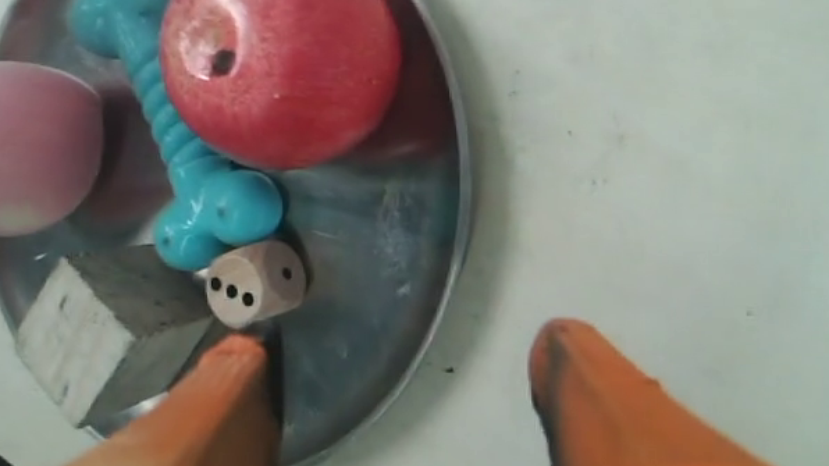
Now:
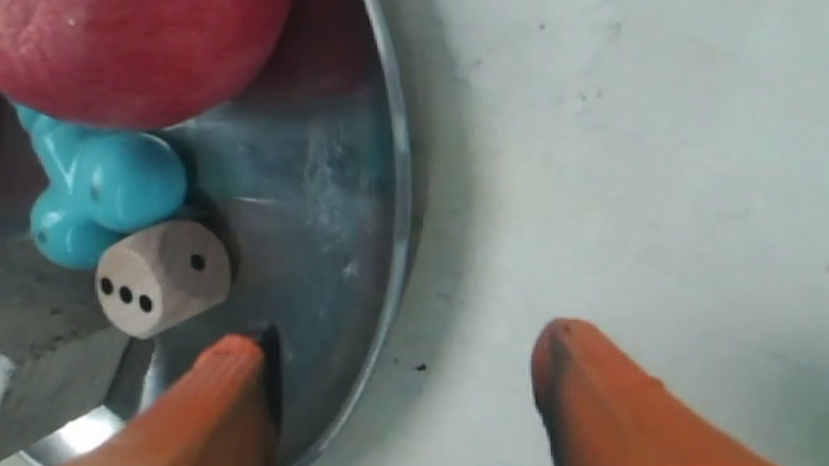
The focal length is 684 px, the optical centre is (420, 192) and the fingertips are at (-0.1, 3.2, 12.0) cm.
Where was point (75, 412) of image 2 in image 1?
[151, 392]
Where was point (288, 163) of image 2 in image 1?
[366, 207]
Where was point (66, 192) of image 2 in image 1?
[191, 210]
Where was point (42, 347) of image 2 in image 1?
[152, 328]
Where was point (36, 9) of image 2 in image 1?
[255, 84]
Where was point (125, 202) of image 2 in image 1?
[240, 222]
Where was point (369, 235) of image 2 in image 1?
[424, 264]
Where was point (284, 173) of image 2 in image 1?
[361, 213]
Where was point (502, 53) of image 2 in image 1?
[539, 146]
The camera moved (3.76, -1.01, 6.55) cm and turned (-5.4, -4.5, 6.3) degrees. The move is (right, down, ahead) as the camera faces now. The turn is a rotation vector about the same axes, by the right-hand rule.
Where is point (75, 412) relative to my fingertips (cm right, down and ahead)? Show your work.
Match in image 1: (151, 392)
Lens distortion: small
Corrected for the turn = (151, 392) rotated by (5.4, 4.5, -6.3) degrees = (236, 343)
Parallax in x = 236 - 75 = 161 px
Pixels from centre = 236 - 420 = -184 px
Depth = (focal length * move right - pixels from centre * move ahead) / parallax = (684 * 3.76 - (-184) * 6.55) / 161 = (2571.84 - (-1205.2)) / 161 = 3777.04 / 161 = 23.5 cm
Right of the camera ~ -11.7 cm
Down from the camera ~ 7.5 cm
Offset = (right, down, depth) - fingertips = (-11.7, 7.5, 23.5) - (-0.1, 3.2, 12.0) = (-11.6, 4.3, 11.5) cm
If I closed now, would that point be between the fingertips? no
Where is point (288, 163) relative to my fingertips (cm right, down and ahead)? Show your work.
Match in image 1: (366, 207)
Lens distortion: small
Corrected for the turn = (366, 207) rotated by (5.4, 4.5, -6.3) degrees = (418, 145)
Parallax in x = 418 - 288 = 130 px
Pixels from centre = 418 - 420 = -2 px
Depth = (focal length * move right - pixels from centre * move ahead) / parallax = (684 * 3.76 - (-2) * 6.55) / 130 = (2571.84 - (-13.1)) / 130 = 2584.94 / 130 = 19.9 cm
Right of the camera = (x - centre x) * depth / focal length = (288 - 420) * 19.9 / 684 = -3.8 cm
Down from the camera = (y - centre y) * depth / focal length = (163 - 192) * 19.9 / 684 = -0.8 cm
Offset = (right, down, depth) - fingertips = (-3.8, -0.8, 19.9) - (-0.1, 3.2, 12.0) = (-3.7, -4.0, 7.9) cm
If I closed now, would that point be between the fingertips? no
